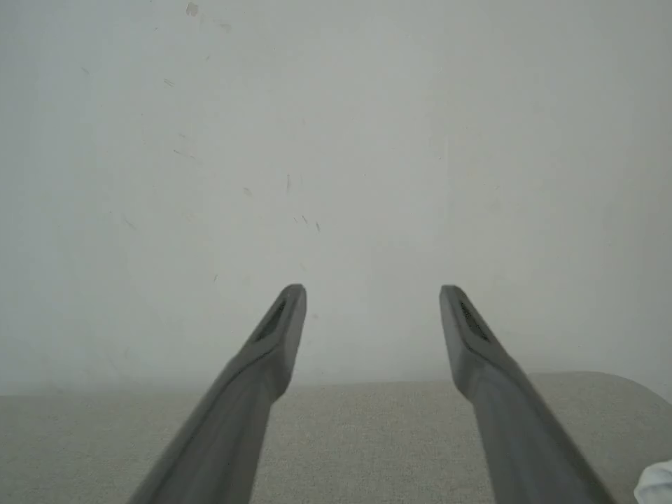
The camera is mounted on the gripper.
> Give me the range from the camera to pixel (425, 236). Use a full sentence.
The range from the camera to pixel (425, 236) is 51.8 centimetres.
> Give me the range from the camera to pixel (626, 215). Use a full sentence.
The range from the camera to pixel (626, 215) is 46.1 centimetres.
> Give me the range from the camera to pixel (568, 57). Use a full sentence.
The range from the camera to pixel (568, 57) is 43.1 centimetres.
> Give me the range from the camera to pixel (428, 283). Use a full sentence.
The range from the camera to pixel (428, 283) is 53.4 centimetres.
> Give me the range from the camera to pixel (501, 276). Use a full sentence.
The range from the camera to pixel (501, 276) is 51.2 centimetres.
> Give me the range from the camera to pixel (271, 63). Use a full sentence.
The range from the camera to pixel (271, 63) is 49.4 centimetres.
